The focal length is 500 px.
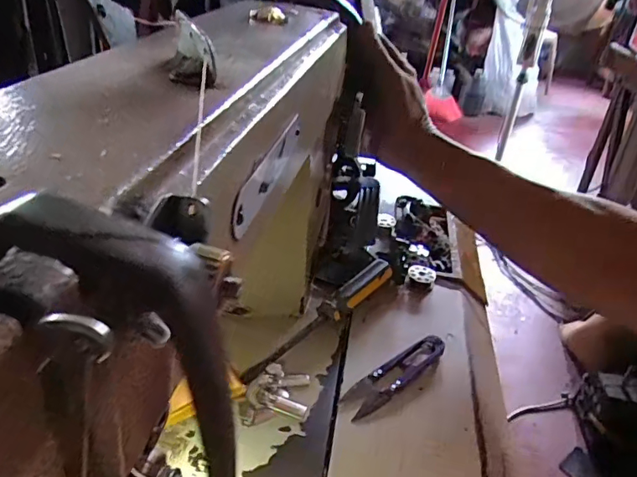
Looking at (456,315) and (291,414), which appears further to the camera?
(456,315)

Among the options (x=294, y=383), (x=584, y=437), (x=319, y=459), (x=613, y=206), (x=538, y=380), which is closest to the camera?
(x=319, y=459)

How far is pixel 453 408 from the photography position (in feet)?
1.15

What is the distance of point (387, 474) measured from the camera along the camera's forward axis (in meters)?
0.30

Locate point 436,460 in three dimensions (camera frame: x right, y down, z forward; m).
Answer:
(0.072, 0.137, 0.314)

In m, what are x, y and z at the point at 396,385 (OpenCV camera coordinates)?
(0.054, 0.102, 0.354)

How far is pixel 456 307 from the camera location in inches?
17.44

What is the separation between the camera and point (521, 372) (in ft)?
4.86

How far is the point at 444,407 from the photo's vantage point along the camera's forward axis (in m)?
0.35

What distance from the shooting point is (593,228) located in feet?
1.34

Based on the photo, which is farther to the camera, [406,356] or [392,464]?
[406,356]

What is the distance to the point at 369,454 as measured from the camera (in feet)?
1.02

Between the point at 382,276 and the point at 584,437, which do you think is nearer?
the point at 382,276

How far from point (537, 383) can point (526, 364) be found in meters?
0.07

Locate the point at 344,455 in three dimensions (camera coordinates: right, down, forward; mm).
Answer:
(15, 131, 307)

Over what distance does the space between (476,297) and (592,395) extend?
104.3 cm

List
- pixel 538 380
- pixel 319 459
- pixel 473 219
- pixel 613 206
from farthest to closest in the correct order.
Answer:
1. pixel 538 380
2. pixel 473 219
3. pixel 613 206
4. pixel 319 459

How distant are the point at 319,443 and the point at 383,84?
0.32m

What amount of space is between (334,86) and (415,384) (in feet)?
0.76

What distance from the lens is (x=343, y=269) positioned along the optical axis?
463 millimetres

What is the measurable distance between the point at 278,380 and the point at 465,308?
19.0cm

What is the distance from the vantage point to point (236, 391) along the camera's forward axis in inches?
12.81

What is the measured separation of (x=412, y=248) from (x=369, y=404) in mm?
208
